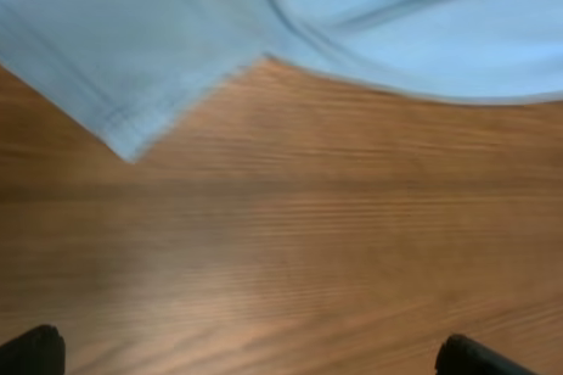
from the fingertips, is the blue cloth at (123,50) under 0.07m away
[A] Yes
[B] No
B
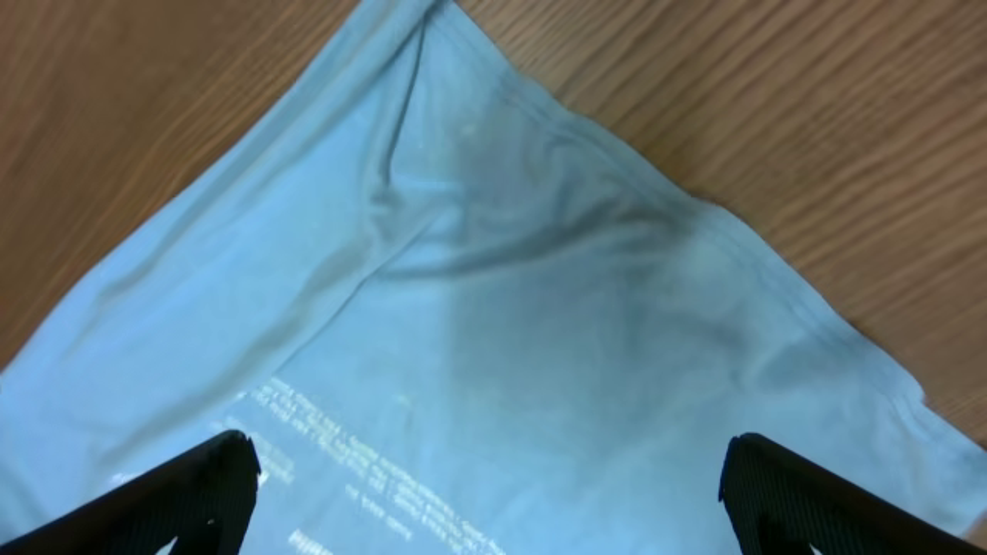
from the fingertips, is the blue fabric at (491,332) under 0.5m away
[A] No
[B] Yes
B
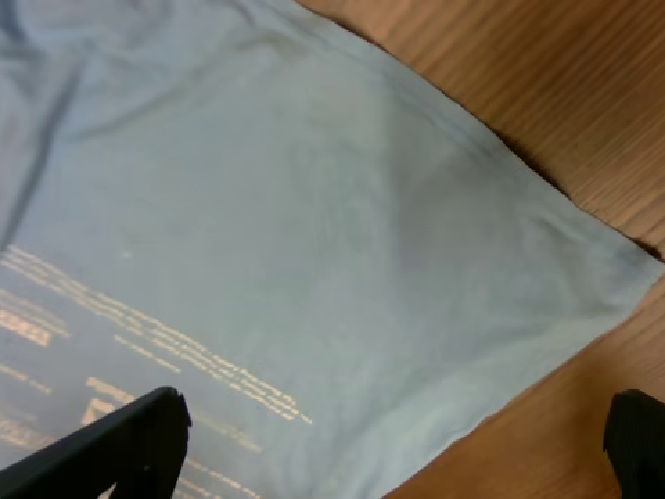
from the fingertips, is the T-shirt at (259,236) under 0.5m away
[A] Yes
[B] No
A
